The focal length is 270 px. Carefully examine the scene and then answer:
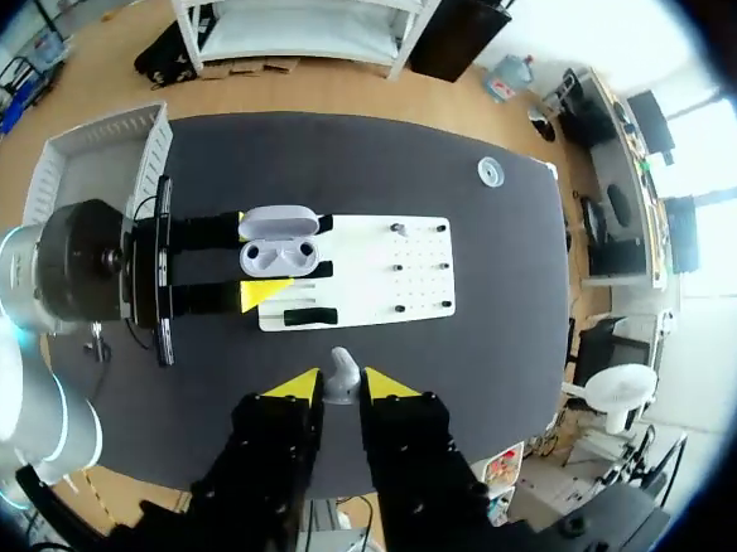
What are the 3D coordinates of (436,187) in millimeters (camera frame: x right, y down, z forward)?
(116, -151, 428)

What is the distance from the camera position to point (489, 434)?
439 mm

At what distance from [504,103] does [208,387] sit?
91.18 inches

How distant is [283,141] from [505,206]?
0.425 metres

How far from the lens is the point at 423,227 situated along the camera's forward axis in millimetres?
408

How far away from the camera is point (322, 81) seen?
45.96 inches

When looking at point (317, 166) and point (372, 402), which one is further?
point (317, 166)

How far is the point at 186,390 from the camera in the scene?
11.89 inches

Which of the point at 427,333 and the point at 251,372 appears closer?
the point at 251,372

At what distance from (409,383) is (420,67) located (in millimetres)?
1762

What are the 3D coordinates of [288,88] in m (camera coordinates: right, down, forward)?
(-0.406, -0.999, 1.114)

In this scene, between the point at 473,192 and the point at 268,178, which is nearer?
the point at 268,178

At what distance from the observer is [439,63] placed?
48.43 inches

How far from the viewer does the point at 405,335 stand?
0.397 m

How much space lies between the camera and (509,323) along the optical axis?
17.94 inches

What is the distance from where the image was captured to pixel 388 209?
40.2 cm

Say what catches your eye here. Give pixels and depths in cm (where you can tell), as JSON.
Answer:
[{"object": "small white earbud", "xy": [341, 364]}, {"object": "white basket", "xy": [102, 158]}, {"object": "open case", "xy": [280, 242], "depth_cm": 15.7}]

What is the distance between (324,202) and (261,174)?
106 mm
